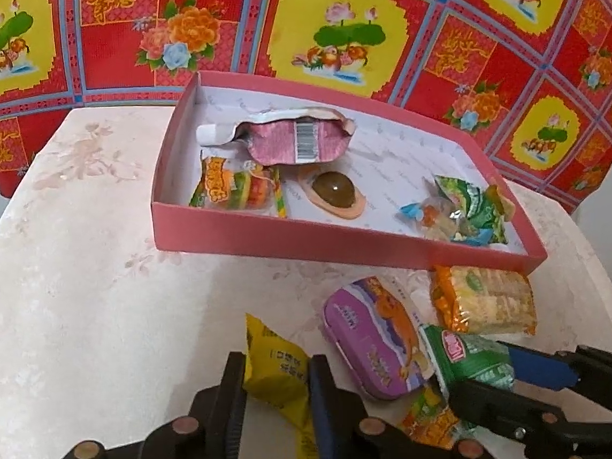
[request] In this picture, how far from the camera is the purple tin at pixel (x=372, y=320) in centimetres?
[reply] Estimated at 14.4 centimeters.
[request] In this picture, how far from the camera is the round brown sweet at pixel (x=333, y=187) in centimetres?
[reply] Estimated at 19.7 centimeters.
[request] In this picture, how far from the camera is the yellow snack packet at pixel (x=276, y=363) in centimetres?
[reply] Estimated at 11.2 centimeters.
[request] In this picture, how far from the camera is the green packet at pixel (x=481, y=206) in centimetres?
[reply] Estimated at 20.3 centimeters.
[request] Would the round brown sweet at pixel (x=333, y=187) make it through a 5.1 centimeters-wide passage? (Y/N)
[reply] Y.
